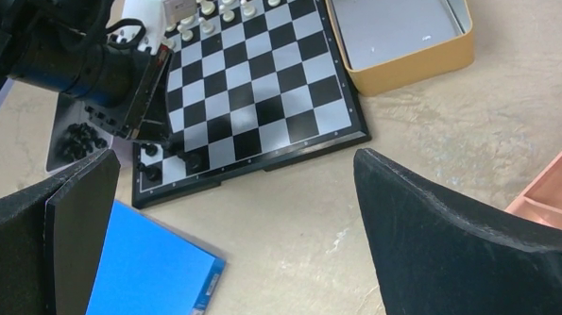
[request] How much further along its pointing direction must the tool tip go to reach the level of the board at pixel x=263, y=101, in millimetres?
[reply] Roughly 217 mm
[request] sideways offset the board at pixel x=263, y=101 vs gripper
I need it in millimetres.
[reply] Right by 28 mm
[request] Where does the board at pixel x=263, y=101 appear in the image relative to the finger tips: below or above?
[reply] Above
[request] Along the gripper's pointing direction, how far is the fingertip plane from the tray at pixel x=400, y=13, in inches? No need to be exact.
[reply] Roughly 11 in
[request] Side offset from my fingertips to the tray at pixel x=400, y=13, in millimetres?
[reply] Right by 177 mm
